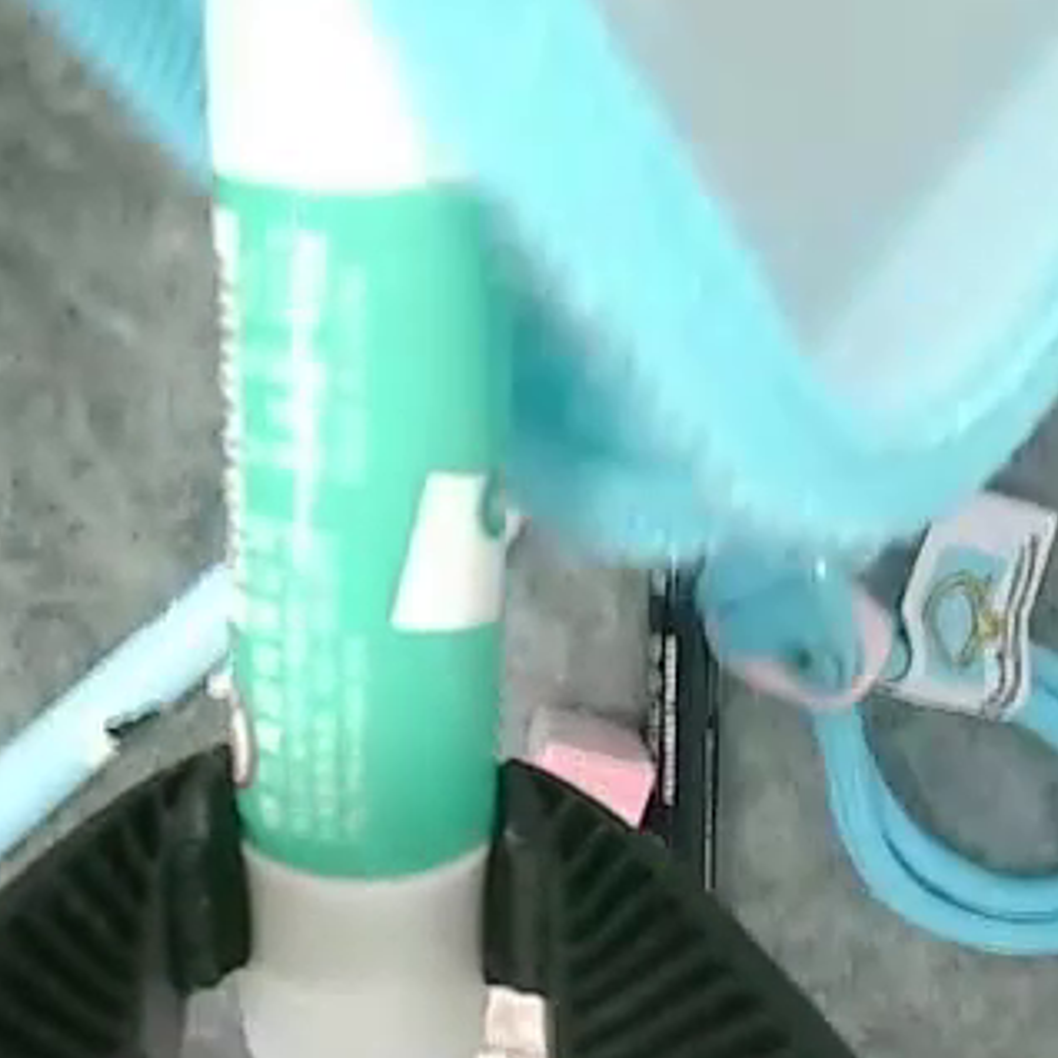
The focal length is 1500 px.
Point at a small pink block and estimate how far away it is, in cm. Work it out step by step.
Position in the image: (593, 753)
Endpoints: (533, 717), (649, 789)
Span in the image = √((649 - 533)² + (789 - 717)²) = 137 px
Actual span ≈ 1.9 cm
Depth = focal length · actual span / span in the image = 1500 · 1.9 / 137 = 20.8 cm
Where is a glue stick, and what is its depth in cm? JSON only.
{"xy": [364, 304], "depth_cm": 9.8}
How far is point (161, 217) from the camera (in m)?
0.20
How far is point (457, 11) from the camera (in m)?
0.09
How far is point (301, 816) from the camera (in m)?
0.12
